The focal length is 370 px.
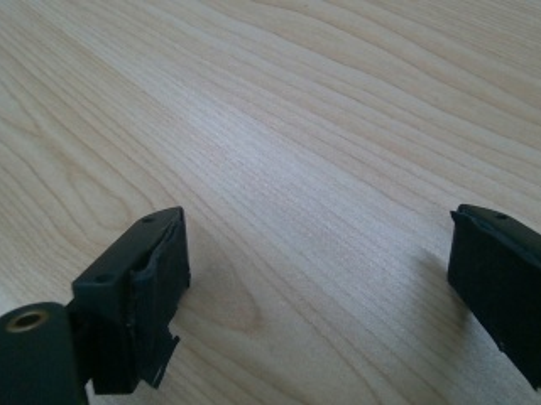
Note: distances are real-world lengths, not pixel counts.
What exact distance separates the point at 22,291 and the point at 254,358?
6.9cm

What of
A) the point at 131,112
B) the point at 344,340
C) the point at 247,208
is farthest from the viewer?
the point at 131,112

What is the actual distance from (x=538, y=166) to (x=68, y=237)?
0.153 metres

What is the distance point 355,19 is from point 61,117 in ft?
0.414

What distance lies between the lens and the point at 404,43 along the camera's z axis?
15.1 centimetres

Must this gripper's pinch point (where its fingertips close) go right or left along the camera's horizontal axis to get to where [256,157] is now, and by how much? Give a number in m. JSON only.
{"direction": "left", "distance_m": 0.019}

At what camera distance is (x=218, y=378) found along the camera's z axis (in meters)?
0.093

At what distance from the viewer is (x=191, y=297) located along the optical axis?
0.340 feet

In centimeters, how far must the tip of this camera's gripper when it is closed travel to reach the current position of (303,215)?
0.5

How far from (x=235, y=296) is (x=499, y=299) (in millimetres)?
64

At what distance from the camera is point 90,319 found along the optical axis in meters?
0.062

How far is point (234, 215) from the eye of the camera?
0.115 m

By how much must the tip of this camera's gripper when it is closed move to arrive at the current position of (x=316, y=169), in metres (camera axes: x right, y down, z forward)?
(0.001, -0.017, 0.010)

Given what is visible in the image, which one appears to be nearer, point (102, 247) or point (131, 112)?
point (102, 247)

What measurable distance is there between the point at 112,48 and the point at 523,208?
166 millimetres

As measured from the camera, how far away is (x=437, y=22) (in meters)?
0.157

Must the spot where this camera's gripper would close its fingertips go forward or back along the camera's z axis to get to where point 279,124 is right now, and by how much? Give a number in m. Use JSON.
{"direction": "forward", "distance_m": 0.020}

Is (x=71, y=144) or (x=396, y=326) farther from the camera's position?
(x=71, y=144)

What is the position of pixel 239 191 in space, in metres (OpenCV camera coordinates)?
(-0.010, -0.004, 0.119)

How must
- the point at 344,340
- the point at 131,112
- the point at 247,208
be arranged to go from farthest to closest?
the point at 131,112
the point at 247,208
the point at 344,340

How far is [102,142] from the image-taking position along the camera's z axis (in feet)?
0.429

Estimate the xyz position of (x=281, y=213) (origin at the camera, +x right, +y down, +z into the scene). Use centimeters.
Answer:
(0.4, 0.3, 11.5)

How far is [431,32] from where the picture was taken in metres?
0.154

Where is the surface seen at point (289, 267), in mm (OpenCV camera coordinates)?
(6, 19, 106)

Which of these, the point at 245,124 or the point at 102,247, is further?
the point at 245,124

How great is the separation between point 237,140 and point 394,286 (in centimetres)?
7.0

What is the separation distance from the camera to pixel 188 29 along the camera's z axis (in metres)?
0.160
